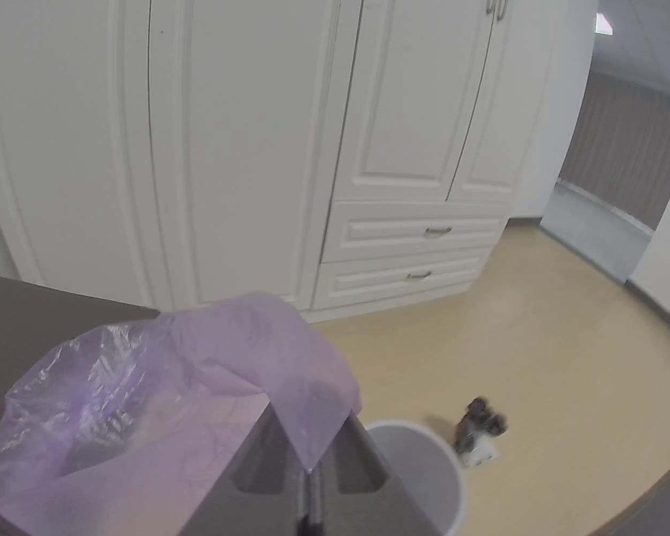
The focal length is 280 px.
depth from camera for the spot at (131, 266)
55.5 cm.

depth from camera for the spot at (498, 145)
79.1 cm.

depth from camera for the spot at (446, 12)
47.8 cm.

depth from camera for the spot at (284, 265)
73.2 cm.

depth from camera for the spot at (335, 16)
41.7 cm.

